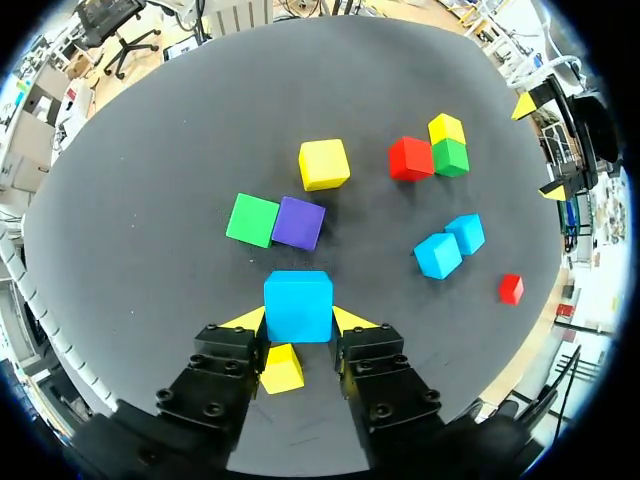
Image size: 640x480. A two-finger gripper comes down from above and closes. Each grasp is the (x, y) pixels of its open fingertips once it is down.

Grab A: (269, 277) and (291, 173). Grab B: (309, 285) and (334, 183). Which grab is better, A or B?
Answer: A

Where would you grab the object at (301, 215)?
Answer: [[273, 261], [279, 187]]

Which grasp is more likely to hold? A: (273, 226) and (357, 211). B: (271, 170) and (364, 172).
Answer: B

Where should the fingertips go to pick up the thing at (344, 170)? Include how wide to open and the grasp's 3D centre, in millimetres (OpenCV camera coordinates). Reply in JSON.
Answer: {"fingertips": [[287, 175], [351, 166]], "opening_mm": 53, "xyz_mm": [12, -49, 163]}

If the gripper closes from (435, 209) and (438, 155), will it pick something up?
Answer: No

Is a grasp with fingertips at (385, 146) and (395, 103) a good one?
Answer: No

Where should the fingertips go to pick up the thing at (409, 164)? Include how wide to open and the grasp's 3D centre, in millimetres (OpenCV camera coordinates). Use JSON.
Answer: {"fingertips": [[389, 198], [418, 136]], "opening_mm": 81, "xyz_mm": [92, -64, 173]}

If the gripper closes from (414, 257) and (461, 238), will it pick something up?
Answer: No

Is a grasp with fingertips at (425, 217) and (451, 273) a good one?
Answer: Yes

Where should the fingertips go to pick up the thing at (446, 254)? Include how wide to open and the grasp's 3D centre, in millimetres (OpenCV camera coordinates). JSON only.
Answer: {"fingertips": [[427, 223], [437, 283]], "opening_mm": 60, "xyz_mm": [119, 21, 172]}

